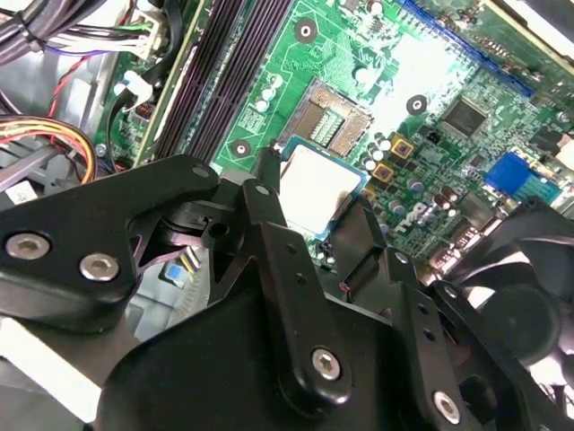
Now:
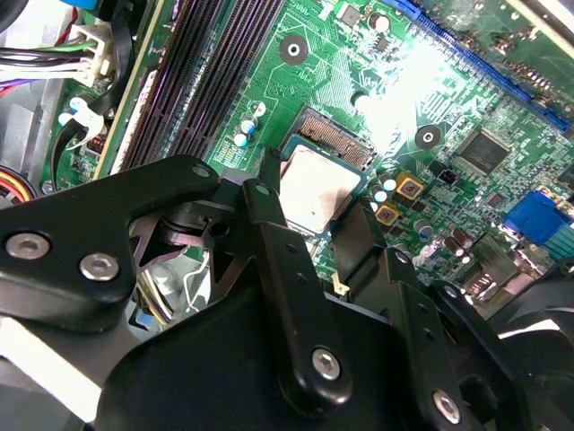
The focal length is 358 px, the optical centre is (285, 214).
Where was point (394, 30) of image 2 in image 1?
[387, 14]
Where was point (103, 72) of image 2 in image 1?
[155, 48]
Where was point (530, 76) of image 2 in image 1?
[491, 45]
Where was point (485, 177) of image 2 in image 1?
[467, 140]
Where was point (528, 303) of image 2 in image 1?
[499, 237]
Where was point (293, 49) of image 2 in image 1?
[305, 31]
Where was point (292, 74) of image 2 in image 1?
[304, 52]
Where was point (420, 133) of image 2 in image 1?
[410, 101]
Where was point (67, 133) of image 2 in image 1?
[120, 101]
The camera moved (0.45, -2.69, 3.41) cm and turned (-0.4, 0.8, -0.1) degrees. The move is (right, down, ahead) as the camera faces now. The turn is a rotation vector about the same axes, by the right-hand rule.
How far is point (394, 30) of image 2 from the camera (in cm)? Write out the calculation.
Match in image 1: (387, 14)
Lens distortion: small
Corrected for the turn = (387, 14) rotated by (0.4, -0.8, 0.1) degrees = (382, 12)
Disparity in y = 12 - 30 = -18 px
Pixels from centre = 12 - 214 = -202 px
Depth = (focal length * move down - pixels from centre * move ahead) / disparity = (358 * (-2.69) - (-202) * 3.41) / (-18) = (-963.02 - (-688.82)) / (-18) = -274.2 / (-18) = 15.2 cm
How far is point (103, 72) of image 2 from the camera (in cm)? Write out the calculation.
Match in image 1: (155, 48)
Lens distortion: small
Corrected for the turn = (155, 48) rotated by (0.4, -0.8, 0.1) degrees = (149, 44)
Disparity in x = 149 - 103 = 46 px
Pixels from centre = 149 - 285 = -136 px
Depth = (focal length * move right - pixels from centre * move ahead) / disparity = (358 * 0.45 - (-136) * 3.41) / 46 = (161.1 - (-463.76)) / 46 = 624.86 / 46 = 13.6 cm
